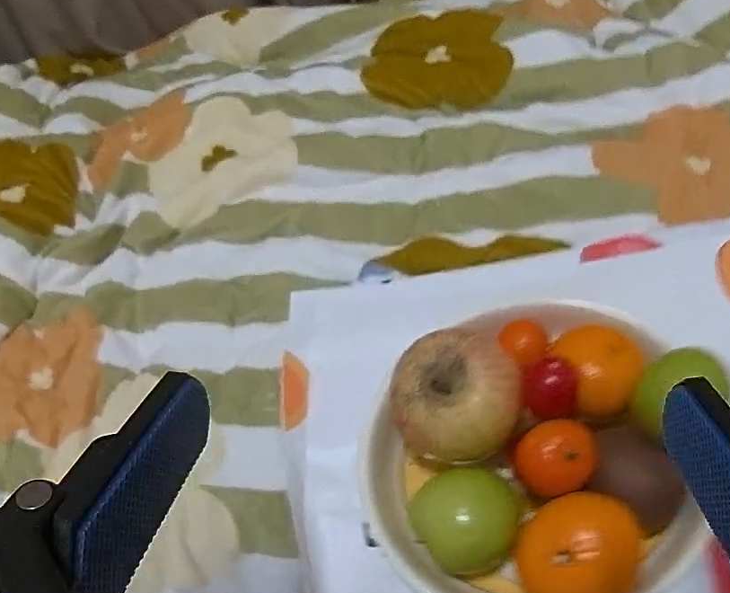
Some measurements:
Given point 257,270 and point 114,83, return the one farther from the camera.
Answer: Looks like point 114,83.
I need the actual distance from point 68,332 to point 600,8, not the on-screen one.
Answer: About 112.0 centimeters apart.
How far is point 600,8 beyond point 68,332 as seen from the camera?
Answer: The gap is 23.6 centimeters.
